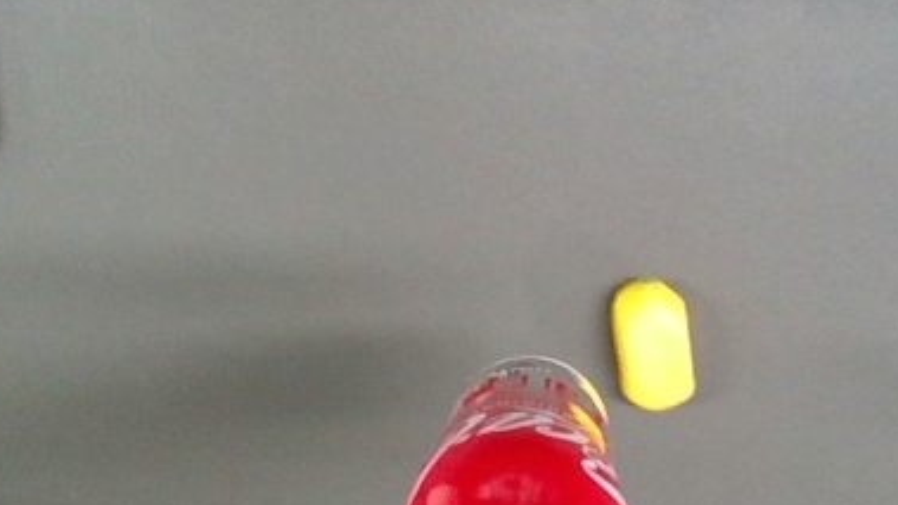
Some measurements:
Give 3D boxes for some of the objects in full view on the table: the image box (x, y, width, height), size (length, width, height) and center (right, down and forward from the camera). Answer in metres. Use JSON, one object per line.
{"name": "yellow plastic capsule", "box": [611, 280, 86, 130], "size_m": [0.074, 0.044, 0.044], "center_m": [0.119, 0.052, 0.536]}

